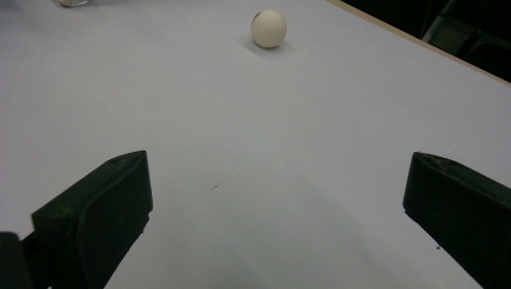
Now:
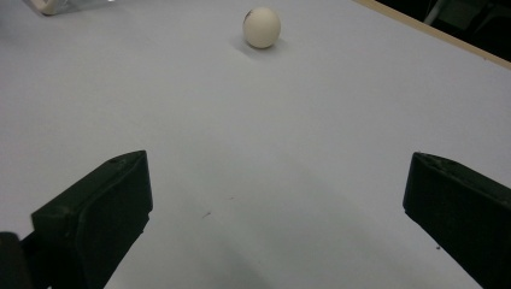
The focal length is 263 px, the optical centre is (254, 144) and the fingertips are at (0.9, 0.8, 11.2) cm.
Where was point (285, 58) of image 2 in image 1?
[290, 59]
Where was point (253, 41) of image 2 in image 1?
[260, 41]
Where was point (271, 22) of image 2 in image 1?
[278, 24]
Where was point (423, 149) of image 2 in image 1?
[423, 150]
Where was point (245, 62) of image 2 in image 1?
[252, 60]
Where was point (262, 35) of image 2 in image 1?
[268, 36]
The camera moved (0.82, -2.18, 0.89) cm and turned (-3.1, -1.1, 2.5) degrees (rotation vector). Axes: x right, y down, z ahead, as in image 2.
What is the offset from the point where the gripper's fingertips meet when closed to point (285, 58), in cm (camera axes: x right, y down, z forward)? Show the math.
Same point in image 1: (290, 59)
Lens distortion: small
Corrected for the turn = (290, 59) rotated by (3.1, 1.1, -2.5) degrees = (292, 41)
Disparity in y = 41 − 58 = -17 px
Pixels from centre = 41 − 144 = -103 px
Depth = (focal length × move down − pixels from centre × move ahead) ÷ disparity = (263 × (-2.18) − (-103) × 0.89) ÷ (-17) = (-573.34 − (-91.67)) ÷ (-17) = -481.67 ÷ (-17) = 28.3 cm
Right of the camera ≈ 3.3 cm
Down from the camera ≈ -9.4 cm
From the fingertips = (right, down, depth) − fingertips = (3.3, -9.4, 28.3) − (0.9, 0.8, 11.2) = (2.4, -10.2, 17.1) cm
Would closing now pinch that exact spot? no
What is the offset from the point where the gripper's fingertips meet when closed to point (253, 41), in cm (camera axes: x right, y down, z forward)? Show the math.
Same point in image 1: (260, 41)
Lens distortion: small
Corrected for the turn = (260, 41) rotated by (3.1, 1.1, -2.5) degrees = (260, 24)
Disparity in y = 24 − 41 = -17 px
Pixels from centre = 24 − 144 = -120 px
Depth = (focal length × move down − pixels from centre × move ahead) ÷ disparity = (263 × (-2.18) − (-120) × 0.89) ÷ (-17) = (-573.34 − (-106.8)) ÷ (-17) = -466.54 ÷ (-17) = 27.4 cm
Right of the camera ≈ -0.1 cm
Down from the camera ≈ -10.9 cm
From the fingertips = (right, down, depth) − fingertips = (-0.1, -10.9, 27.4) − (0.9, 0.8, 11.2) = (-1.0, -11.7, 16.2) cm
Would closing now pinch that exact spot? no
